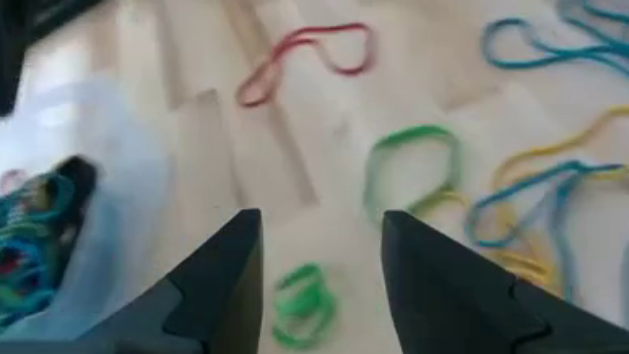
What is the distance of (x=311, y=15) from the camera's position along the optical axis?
41.7 cm

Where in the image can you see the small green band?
(304, 307)

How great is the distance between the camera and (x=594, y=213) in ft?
0.803

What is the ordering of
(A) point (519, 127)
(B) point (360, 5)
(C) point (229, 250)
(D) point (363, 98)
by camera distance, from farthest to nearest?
(B) point (360, 5) > (D) point (363, 98) > (A) point (519, 127) > (C) point (229, 250)

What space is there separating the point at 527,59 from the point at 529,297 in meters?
0.267

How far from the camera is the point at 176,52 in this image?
0.471 meters

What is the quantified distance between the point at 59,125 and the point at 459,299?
1.615ft

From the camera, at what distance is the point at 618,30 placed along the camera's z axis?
29.3 centimetres

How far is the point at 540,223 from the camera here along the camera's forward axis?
0.252m

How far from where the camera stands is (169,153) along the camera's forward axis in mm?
391

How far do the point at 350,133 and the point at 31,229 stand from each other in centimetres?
21.2

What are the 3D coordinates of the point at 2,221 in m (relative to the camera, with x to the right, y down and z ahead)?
(-0.208, 0.030, 0.337)

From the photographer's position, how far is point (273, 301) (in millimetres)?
285

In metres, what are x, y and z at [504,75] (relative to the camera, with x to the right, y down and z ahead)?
(0.109, -0.059, 0.308)

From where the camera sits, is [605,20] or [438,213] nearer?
[438,213]

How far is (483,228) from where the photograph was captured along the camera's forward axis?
0.261 meters

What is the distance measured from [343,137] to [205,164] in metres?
0.103

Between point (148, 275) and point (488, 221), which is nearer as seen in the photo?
point (488, 221)
